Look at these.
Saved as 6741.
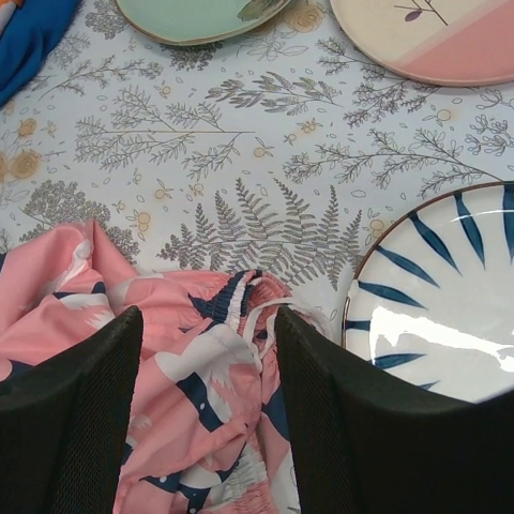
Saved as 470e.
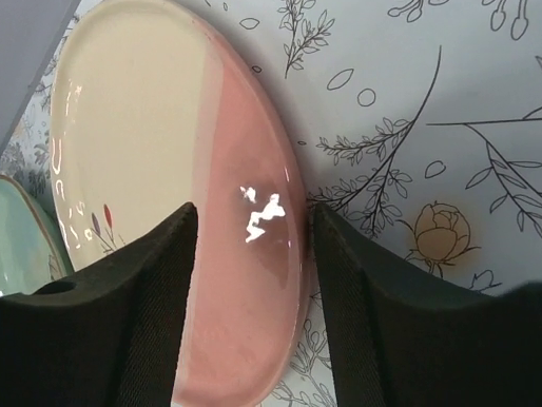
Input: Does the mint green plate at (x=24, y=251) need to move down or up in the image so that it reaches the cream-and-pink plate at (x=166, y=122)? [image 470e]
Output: up
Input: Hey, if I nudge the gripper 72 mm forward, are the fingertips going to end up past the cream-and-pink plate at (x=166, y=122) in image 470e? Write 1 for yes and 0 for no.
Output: 1
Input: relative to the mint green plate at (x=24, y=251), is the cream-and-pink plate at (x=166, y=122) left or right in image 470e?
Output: right
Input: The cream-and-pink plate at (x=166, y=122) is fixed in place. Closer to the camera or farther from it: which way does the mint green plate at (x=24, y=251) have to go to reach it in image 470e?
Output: closer
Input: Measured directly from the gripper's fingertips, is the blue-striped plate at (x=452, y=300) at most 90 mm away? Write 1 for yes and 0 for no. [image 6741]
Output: 0
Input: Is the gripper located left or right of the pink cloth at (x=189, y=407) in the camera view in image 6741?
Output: right
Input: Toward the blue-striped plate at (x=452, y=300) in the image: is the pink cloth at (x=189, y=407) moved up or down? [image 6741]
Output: up
